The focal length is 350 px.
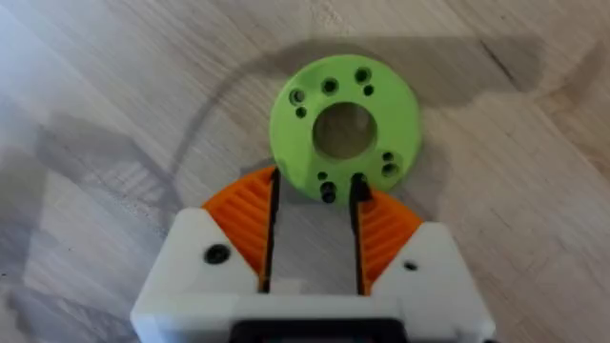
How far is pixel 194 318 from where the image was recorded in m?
0.113

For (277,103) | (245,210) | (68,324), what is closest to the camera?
(245,210)

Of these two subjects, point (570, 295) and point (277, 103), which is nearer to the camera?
point (277, 103)

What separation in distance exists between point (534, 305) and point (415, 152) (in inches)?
5.90

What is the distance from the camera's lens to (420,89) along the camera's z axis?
0.212 metres

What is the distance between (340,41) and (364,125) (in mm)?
52

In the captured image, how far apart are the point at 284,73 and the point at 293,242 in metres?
0.114

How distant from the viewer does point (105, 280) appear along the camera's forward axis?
258 mm

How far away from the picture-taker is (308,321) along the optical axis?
0.345 feet

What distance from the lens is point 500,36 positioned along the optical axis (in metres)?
0.203

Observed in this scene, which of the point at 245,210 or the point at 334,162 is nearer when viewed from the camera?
the point at 245,210

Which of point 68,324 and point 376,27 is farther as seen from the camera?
point 68,324

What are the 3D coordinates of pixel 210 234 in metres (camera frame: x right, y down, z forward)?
(-0.044, 0.031, 0.155)

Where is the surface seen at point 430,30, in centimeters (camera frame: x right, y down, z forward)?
(7.1, -7.9, 20.4)

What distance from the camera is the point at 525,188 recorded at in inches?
8.83

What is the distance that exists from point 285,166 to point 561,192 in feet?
0.584

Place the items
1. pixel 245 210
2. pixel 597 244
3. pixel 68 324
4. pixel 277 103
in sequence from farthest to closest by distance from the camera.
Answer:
pixel 68 324
pixel 597 244
pixel 277 103
pixel 245 210

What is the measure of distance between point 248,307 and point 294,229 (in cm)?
12.7

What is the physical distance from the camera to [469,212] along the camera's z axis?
0.231m

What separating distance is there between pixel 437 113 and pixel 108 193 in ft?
0.740

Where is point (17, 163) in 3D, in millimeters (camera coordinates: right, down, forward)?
(-199, -2, 238)

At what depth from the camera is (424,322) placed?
0.376ft

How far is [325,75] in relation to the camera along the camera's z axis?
0.194 metres
